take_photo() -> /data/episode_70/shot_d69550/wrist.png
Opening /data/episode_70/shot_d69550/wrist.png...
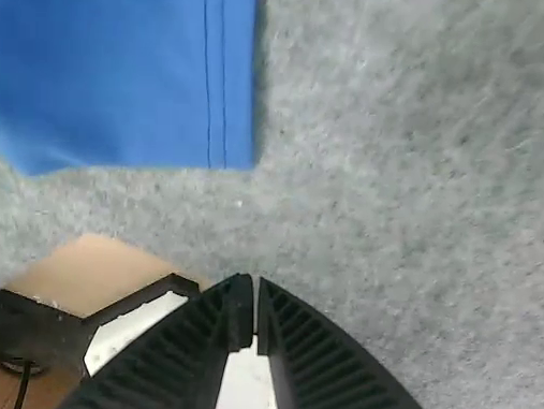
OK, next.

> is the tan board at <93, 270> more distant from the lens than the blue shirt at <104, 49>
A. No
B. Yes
B. Yes
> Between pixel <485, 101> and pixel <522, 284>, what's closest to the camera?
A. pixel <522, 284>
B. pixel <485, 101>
B. pixel <485, 101>
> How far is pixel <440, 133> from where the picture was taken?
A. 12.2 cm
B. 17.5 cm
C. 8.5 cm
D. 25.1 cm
B. 17.5 cm
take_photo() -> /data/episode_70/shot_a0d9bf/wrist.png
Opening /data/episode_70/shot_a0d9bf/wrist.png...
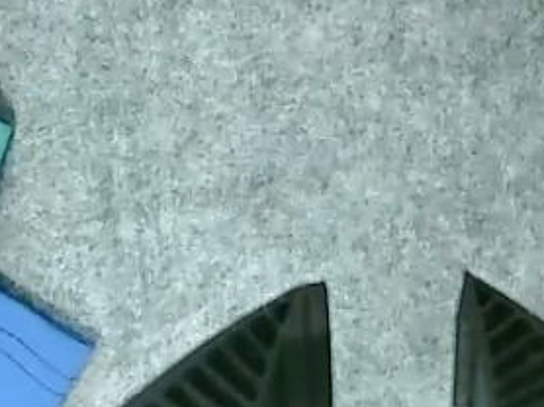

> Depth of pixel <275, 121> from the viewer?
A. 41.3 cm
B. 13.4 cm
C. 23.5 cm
C. 23.5 cm
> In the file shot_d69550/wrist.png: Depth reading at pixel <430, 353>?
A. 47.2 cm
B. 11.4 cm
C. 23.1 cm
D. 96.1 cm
C. 23.1 cm
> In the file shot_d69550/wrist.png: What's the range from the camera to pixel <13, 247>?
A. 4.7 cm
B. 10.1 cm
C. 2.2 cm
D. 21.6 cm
D. 21.6 cm
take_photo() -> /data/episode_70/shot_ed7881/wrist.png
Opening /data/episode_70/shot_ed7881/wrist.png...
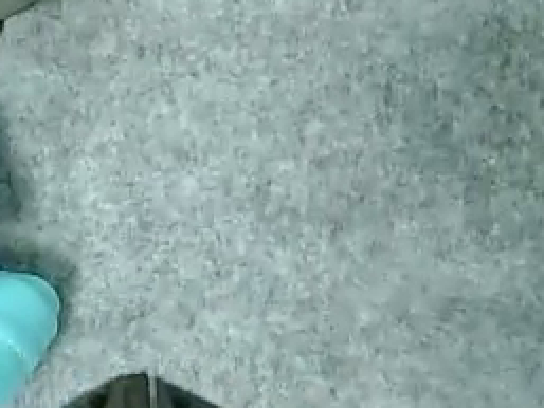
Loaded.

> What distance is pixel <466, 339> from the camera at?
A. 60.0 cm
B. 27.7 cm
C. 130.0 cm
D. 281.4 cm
B. 27.7 cm
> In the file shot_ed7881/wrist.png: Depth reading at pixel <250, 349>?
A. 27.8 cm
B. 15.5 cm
A. 27.8 cm
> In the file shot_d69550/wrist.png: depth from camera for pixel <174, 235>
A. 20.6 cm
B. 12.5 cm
A. 20.6 cm
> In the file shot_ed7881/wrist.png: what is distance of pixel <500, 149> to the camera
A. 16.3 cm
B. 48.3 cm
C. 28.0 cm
C. 28.0 cm
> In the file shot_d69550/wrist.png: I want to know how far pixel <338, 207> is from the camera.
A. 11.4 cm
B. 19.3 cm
B. 19.3 cm
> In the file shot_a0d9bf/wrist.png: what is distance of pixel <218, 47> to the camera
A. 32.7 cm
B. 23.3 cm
B. 23.3 cm
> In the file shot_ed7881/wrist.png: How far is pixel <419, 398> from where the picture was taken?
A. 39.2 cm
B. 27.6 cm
B. 27.6 cm
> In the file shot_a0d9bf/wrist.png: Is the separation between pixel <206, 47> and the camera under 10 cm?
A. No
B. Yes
A. No
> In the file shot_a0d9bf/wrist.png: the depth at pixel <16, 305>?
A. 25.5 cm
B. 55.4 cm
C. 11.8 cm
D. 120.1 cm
A. 25.5 cm
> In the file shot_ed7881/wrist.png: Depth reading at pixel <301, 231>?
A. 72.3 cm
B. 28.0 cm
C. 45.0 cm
B. 28.0 cm
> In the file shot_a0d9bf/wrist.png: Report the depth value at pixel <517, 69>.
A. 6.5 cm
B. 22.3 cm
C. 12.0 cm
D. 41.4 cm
B. 22.3 cm
